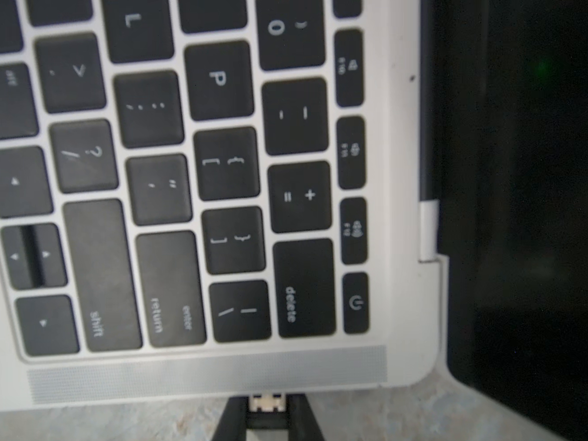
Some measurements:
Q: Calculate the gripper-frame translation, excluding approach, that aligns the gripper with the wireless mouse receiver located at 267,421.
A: Depth aside, aligning with the wireless mouse receiver located at 267,421 needs a move of 0.2 centimetres to the left and 0.4 centimetres down.
